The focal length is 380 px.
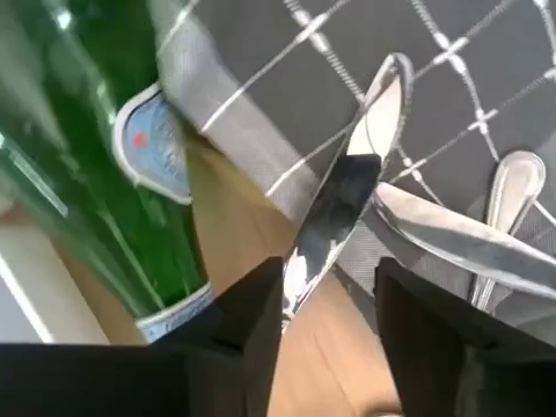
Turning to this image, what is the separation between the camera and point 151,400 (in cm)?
3.5

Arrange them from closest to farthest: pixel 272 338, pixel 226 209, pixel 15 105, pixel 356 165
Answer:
pixel 272 338, pixel 15 105, pixel 356 165, pixel 226 209

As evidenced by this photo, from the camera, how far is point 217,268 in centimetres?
17.5

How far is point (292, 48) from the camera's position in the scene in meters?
0.128

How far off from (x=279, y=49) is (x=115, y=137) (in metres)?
0.061

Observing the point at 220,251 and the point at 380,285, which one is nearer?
the point at 380,285

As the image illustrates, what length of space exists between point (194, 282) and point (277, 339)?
0.051m

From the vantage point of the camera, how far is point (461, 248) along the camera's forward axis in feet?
0.515

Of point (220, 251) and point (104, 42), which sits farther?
point (220, 251)

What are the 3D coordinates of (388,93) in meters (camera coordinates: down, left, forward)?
(-0.041, -0.039, 0.133)

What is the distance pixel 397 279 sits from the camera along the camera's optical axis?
8.4cm

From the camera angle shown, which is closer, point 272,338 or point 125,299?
point 272,338

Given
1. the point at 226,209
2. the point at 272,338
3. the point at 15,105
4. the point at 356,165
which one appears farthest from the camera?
the point at 226,209

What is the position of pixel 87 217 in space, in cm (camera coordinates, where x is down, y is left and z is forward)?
(0.3, 5.8, 11.6)

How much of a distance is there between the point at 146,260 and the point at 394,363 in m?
0.081

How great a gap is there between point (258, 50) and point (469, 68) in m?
0.074

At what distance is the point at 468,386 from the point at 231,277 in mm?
129

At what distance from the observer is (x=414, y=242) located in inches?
6.13

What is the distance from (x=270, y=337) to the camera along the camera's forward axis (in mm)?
82

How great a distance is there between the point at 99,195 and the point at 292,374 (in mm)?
119

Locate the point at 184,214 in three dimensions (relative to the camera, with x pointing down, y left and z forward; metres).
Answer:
(0.002, 0.033, 0.132)

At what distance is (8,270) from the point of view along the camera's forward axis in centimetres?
12.3

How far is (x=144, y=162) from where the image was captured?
0.118 meters
